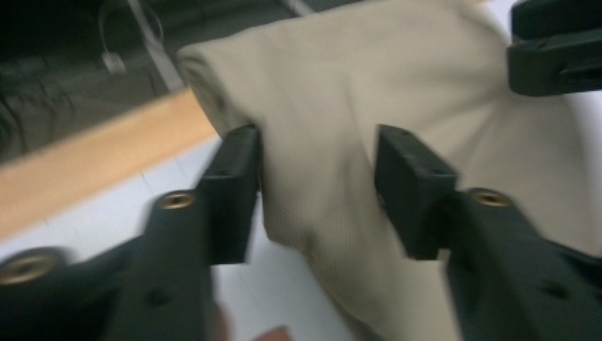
(1) Could you figure out which of the point at (276, 172) and the beige cloth seen at (396, 91) is farther away? Answer in JSON.
Solution: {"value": "beige cloth seen at (396, 91)"}
(2) Could you figure out which of the point at (276, 97) and the point at (81, 255) is farther away? Answer in JSON.
Solution: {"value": "point at (81, 255)"}
(3) Could you figure out which of the point at (266, 66) and the point at (526, 30) is farther away? Answer in JSON.
Solution: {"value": "point at (526, 30)"}
(4) Could you figure out which of the point at (162, 144) and the point at (280, 284) is farther away? Answer in JSON.
Solution: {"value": "point at (162, 144)"}
